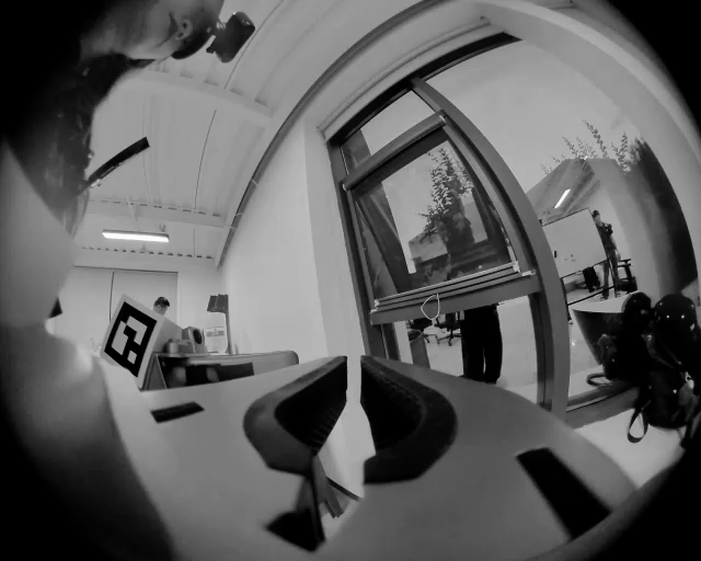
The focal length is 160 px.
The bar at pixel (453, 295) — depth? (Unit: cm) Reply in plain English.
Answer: The bar at pixel (453, 295) sits about 59.6 centimetres away.
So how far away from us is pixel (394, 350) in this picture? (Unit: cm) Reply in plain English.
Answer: Approximately 93.0 centimetres.
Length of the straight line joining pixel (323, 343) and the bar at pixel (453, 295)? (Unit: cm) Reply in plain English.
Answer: I'd say 57.2 centimetres.
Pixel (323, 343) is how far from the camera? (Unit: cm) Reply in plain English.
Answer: 67.2 centimetres from the camera.
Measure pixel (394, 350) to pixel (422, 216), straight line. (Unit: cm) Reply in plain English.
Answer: 76.1 centimetres or so.
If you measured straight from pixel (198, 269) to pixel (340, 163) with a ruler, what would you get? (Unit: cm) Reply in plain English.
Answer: They're about 409.5 centimetres apart.
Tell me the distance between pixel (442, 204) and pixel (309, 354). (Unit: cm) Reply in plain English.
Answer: Around 93.9 centimetres.
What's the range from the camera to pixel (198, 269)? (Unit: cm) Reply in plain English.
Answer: Looks like 312.0 centimetres.
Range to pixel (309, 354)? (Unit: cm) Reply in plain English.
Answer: The depth is 74.4 centimetres.
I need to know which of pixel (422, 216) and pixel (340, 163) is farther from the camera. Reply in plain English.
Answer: I'd go with pixel (340, 163).
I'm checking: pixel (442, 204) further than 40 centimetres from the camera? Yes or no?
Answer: yes
